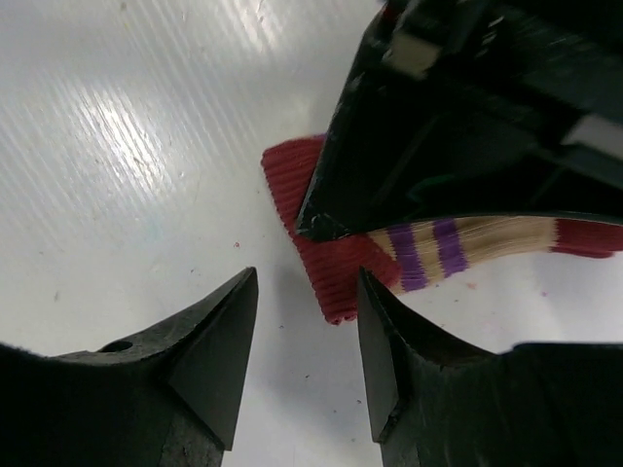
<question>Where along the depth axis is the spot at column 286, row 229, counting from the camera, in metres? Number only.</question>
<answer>0.165</answer>
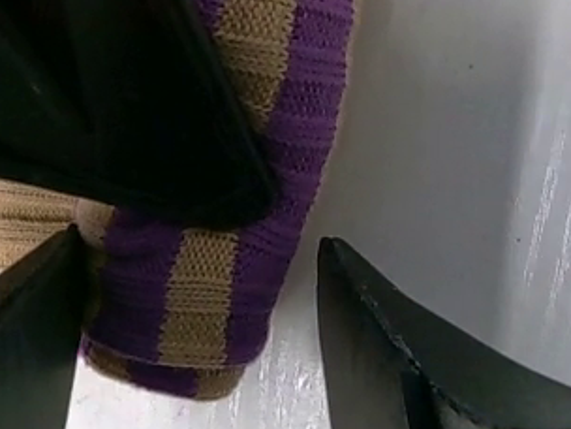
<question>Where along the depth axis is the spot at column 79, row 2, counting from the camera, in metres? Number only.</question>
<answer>0.094</answer>
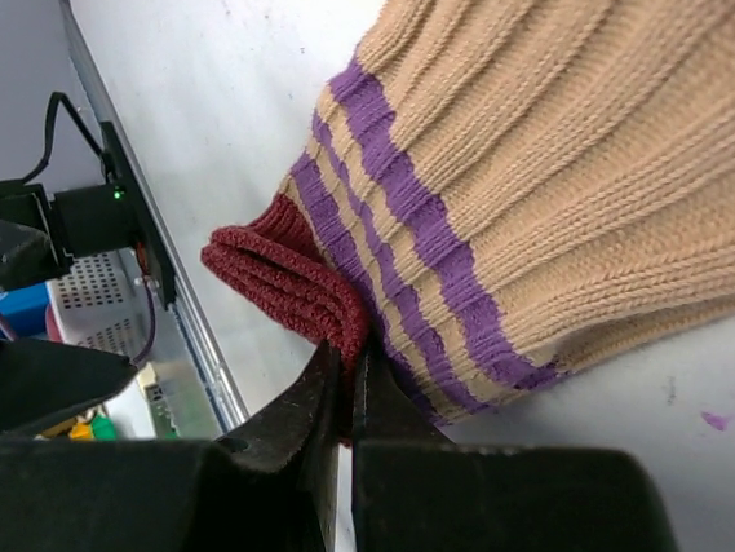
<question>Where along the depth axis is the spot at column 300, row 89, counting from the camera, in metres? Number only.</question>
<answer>0.153</answer>
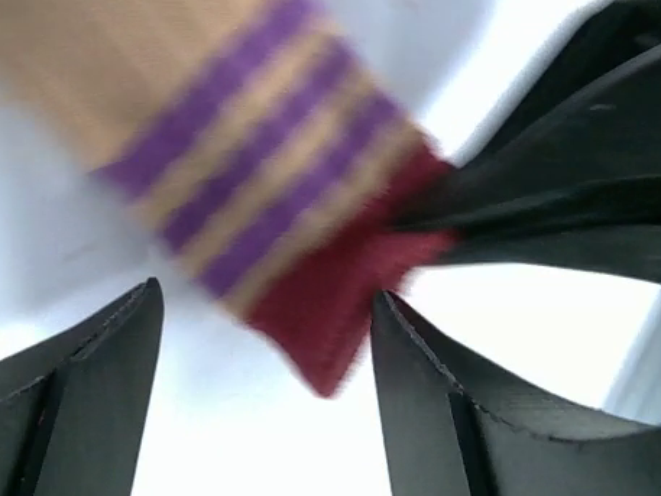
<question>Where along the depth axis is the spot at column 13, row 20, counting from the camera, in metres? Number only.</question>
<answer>0.123</answer>
